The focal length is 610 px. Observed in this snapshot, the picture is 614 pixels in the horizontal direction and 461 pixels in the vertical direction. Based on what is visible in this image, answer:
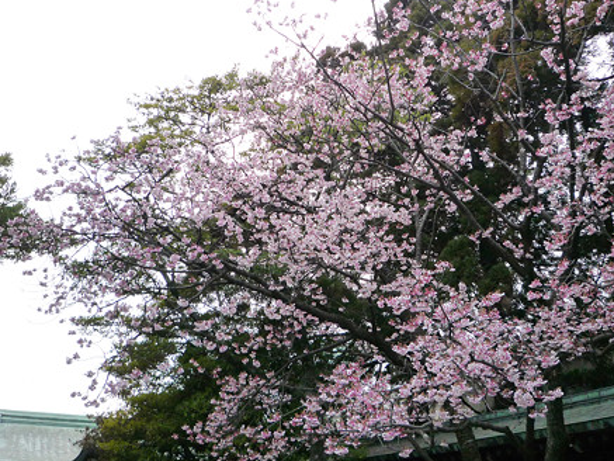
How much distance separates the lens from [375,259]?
29.0ft

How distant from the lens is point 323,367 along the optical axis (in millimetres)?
11441

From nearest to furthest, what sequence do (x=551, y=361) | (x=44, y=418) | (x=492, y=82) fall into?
1. (x=551, y=361)
2. (x=492, y=82)
3. (x=44, y=418)

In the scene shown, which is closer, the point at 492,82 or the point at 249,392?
the point at 249,392

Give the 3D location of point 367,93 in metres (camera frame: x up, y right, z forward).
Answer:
(2.12, 0.94, 9.36)

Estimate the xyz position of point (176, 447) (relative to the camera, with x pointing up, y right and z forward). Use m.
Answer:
(-3.77, -2.27, 10.86)

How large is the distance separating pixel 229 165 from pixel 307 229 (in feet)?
7.99

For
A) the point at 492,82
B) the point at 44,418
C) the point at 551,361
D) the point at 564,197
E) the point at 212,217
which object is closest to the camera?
the point at 551,361

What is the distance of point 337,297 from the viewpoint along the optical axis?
1092cm

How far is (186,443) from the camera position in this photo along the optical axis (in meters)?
11.0

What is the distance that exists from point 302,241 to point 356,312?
273cm

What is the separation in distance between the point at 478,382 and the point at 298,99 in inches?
223

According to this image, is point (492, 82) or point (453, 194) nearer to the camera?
point (453, 194)

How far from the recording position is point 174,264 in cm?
702

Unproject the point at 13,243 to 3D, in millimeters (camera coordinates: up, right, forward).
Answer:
(-158, -3579, 7577)

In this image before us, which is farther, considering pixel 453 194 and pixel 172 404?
pixel 172 404

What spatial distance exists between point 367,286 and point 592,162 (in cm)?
310

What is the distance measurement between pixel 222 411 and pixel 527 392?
490 centimetres

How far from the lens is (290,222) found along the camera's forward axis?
359 inches

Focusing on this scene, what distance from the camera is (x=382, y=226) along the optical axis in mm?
10174

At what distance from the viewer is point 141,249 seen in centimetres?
765

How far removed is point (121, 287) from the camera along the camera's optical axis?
7.44 metres

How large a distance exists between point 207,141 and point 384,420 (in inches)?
224
